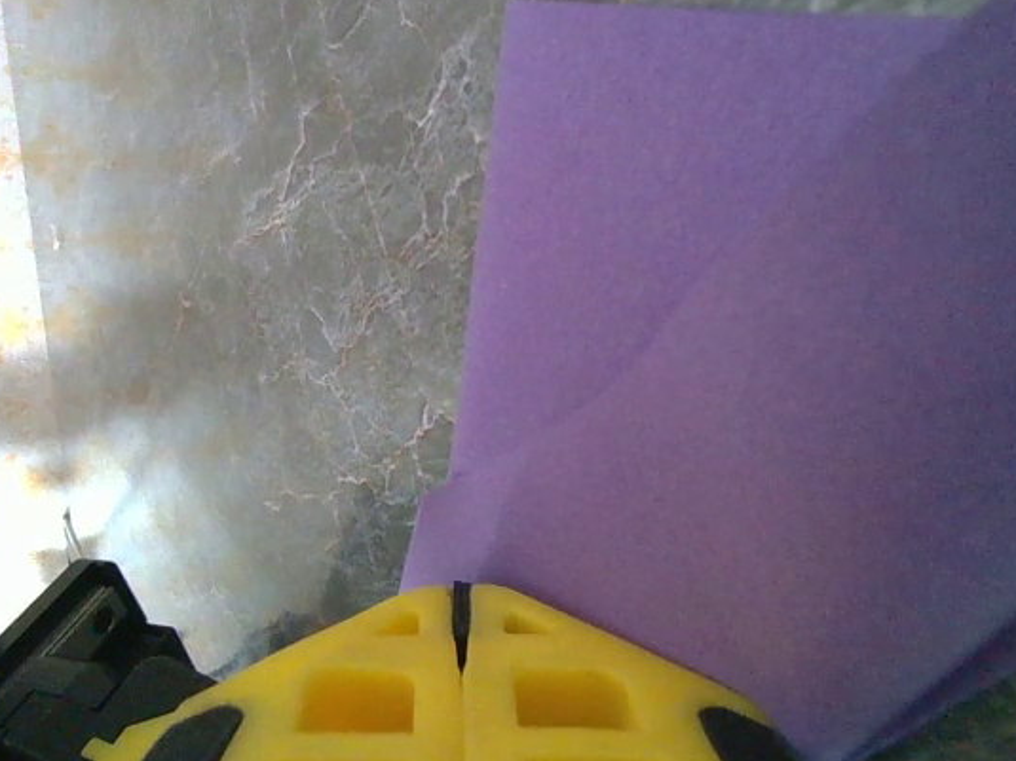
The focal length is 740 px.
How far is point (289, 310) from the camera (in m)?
0.147
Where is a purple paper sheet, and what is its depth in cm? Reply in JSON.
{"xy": [762, 424], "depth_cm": 5.9}
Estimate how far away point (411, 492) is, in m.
0.116
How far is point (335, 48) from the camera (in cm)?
11.7
